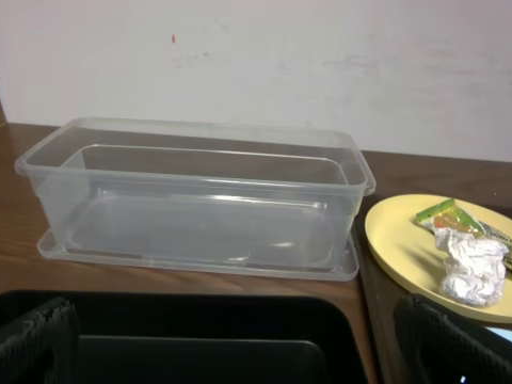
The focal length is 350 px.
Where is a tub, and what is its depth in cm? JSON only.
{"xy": [200, 192], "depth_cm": 31.0}
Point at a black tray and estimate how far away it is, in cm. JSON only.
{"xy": [209, 319], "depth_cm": 26.7}
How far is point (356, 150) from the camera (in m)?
0.345
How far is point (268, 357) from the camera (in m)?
0.261
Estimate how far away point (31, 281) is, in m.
0.324
